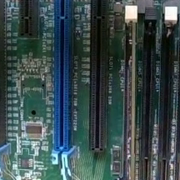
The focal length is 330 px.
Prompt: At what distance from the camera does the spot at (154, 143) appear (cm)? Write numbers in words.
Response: nineteen centimetres

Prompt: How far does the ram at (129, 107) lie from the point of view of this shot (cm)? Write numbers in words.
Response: nineteen centimetres

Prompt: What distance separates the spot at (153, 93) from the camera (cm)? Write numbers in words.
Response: nineteen centimetres

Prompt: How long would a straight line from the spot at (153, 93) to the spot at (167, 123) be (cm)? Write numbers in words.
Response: two centimetres

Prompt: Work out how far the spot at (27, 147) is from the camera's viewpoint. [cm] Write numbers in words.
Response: twenty centimetres

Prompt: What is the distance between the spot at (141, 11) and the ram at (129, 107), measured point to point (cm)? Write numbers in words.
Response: five centimetres

